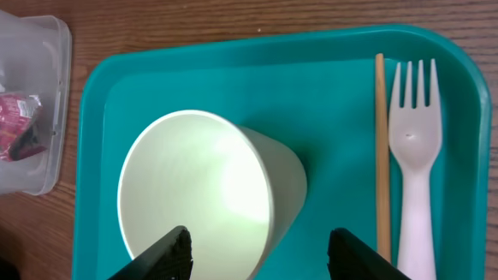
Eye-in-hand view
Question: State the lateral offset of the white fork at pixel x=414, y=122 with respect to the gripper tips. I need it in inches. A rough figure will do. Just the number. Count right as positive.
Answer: 3

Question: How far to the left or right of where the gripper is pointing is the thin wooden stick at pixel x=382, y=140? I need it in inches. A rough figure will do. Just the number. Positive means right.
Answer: 3

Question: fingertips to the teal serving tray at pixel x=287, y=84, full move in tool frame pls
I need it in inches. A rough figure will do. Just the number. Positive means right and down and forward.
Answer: (1, -1, 4)

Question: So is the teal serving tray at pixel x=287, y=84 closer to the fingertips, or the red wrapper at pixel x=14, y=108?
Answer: teal serving tray

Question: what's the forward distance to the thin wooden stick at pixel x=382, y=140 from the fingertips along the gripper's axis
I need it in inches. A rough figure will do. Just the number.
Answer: 3

